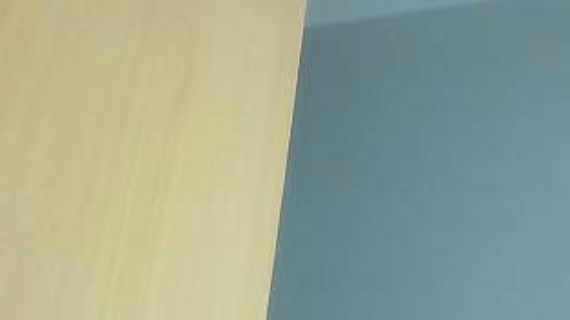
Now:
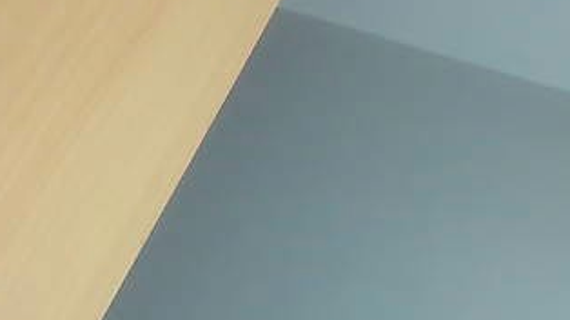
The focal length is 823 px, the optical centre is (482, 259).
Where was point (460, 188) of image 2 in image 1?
[559, 117]
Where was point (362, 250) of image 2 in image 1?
[489, 212]
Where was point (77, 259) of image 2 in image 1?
[213, 311]
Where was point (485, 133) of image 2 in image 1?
[563, 54]
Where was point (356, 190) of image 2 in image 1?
[463, 159]
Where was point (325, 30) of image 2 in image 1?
[378, 22]
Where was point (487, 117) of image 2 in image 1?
[559, 37]
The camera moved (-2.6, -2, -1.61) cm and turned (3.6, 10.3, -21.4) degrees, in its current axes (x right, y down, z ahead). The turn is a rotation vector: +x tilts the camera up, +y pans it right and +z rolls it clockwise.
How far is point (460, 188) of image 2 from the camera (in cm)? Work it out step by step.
Same point in image 1: (559, 117)
Lens distortion: small
With the camera's turn undone = (559, 117) rotated by (-3.6, -10.3, 21.4) degrees = (450, 179)
Disparity in x = 450 − 460 = -10 px
Pixels from centre = 450 − 482 = -32 px
Depth = (focal length × move right − pixels from centre × move ahead) / disparity = (823 × (-2.6) − (-32) × (-1.61)) / (-10) = (-2139.8 − 51.52) / (-10) = -2191.32 / (-10) = 219.1 cm
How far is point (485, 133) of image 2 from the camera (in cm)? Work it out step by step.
Same point in image 1: (563, 54)
Lens distortion: small
With the camera's turn undone = (563, 54) rotated by (-3.6, -10.3, 21.4) degrees = (476, 124)
Disparity in x = 476 − 485 = -9 px, too small to triangulate
Depth ≈ 231.1 cm
